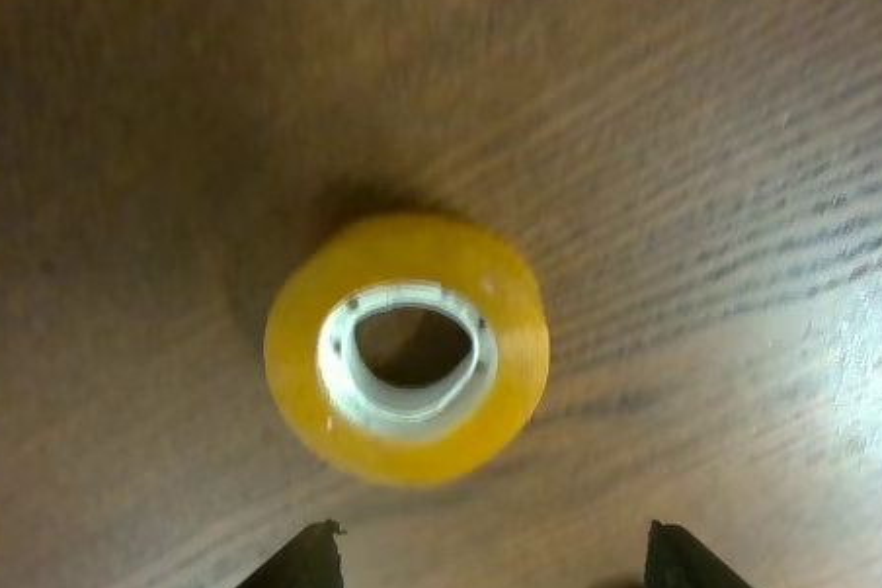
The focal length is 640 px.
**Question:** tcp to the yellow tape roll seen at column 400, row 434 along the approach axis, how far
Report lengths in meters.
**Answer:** 0.038 m.

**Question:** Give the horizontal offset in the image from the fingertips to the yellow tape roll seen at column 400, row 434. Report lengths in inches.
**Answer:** Left by 0.8 in.

